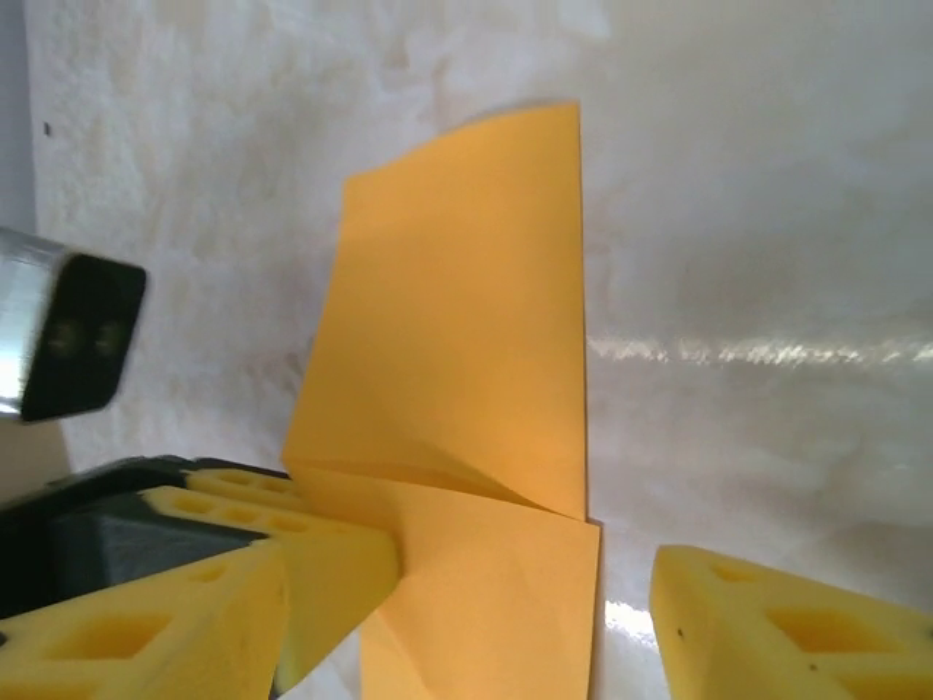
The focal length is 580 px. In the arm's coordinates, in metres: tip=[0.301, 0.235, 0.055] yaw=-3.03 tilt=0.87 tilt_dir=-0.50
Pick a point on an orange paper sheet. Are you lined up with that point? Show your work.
Orange paper sheet: at (439, 430)
Where the gripper would land, going straight down: (620, 513)
Gap right in the image ≈ -0.058 m
Gap up in the image ≈ 0.014 m
Image right, in the arm's axes = (cos(yaw), sin(yaw)) = (cos(-3.03), sin(-3.03)) = (-0.994, -0.111)
Image up, in the arm's axes = (-sin(yaw), cos(yaw)) = (0.111, -0.994)
Move = gap right * image right + gap up * image up = -0.058 * (-0.994, -0.111) + 0.014 * (0.111, -0.994) = (0.059, -0.007) m
Goal = tip + move = (0.301, 0.235) + (0.059, -0.007) = (0.360, 0.228) m
Length of the move = sqrt(0.059^2 + (-0.007)^2) = 0.059 m
Lined up (within 0.02 m)? 0.059 >= 0.02, so no
